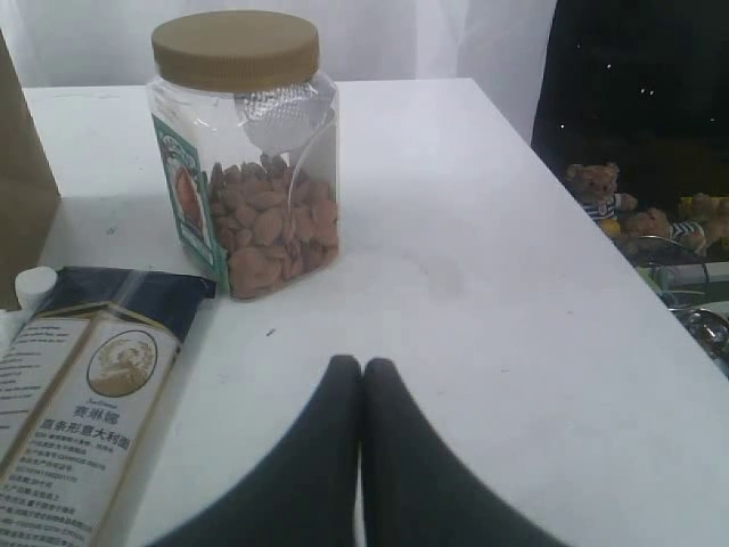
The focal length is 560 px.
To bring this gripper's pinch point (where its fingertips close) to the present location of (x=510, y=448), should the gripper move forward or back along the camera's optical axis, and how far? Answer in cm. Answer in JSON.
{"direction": "forward", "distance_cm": 16.2}

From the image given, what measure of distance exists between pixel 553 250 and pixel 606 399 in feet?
0.456

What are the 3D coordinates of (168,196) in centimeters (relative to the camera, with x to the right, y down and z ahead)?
(-16.8, -4.5, 48.4)

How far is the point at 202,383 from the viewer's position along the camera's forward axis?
0.317 m

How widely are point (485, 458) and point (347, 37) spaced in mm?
599

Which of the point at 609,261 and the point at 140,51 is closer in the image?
the point at 609,261

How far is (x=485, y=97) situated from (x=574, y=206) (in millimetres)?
255

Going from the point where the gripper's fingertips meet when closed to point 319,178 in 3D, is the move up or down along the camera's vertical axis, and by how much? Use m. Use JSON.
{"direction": "up", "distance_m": 0.077}

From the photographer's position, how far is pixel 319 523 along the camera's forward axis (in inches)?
2.45

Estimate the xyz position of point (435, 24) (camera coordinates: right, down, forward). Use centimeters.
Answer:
(9.4, -29.5, 74.3)

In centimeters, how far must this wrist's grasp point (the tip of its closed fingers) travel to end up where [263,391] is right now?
20.5

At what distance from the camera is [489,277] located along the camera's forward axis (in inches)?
15.50

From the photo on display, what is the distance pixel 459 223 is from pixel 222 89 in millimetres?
228

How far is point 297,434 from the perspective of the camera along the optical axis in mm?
85

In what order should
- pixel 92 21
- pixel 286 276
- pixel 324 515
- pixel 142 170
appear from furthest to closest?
pixel 92 21 > pixel 142 170 > pixel 286 276 > pixel 324 515

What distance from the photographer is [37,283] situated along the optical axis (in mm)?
348

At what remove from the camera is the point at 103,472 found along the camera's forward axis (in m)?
0.252

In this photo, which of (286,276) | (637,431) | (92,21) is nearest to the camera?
(637,431)

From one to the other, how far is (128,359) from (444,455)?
26.0 centimetres

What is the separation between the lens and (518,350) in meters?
0.337

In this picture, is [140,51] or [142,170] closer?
[142,170]

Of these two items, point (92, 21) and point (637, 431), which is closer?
point (637, 431)

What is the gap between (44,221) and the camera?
433 millimetres

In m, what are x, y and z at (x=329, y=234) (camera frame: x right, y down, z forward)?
(-0.024, -0.010, 0.389)

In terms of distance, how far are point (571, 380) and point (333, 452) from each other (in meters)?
0.272

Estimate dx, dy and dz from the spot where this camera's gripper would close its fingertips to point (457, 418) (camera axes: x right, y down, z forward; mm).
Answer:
(50, 58, 176)

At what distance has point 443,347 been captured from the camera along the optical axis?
0.339 metres
